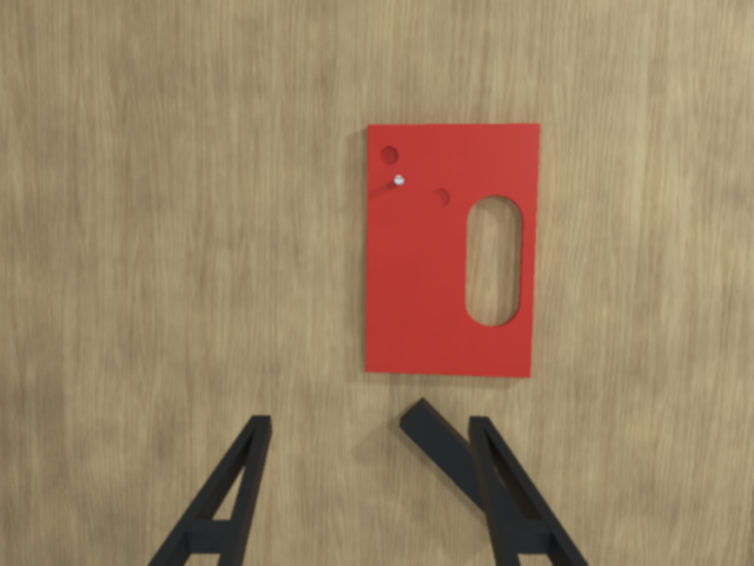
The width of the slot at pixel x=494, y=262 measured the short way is 4.1 cm.
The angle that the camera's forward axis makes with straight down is 8°.
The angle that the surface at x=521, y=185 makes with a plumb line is 90°.
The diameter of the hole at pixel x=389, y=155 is 1.4 cm.
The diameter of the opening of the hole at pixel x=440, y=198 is 1.4 cm.
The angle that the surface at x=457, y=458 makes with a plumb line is 90°.
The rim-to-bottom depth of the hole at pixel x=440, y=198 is 0.3 cm.
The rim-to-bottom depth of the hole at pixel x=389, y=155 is 0.5 cm.
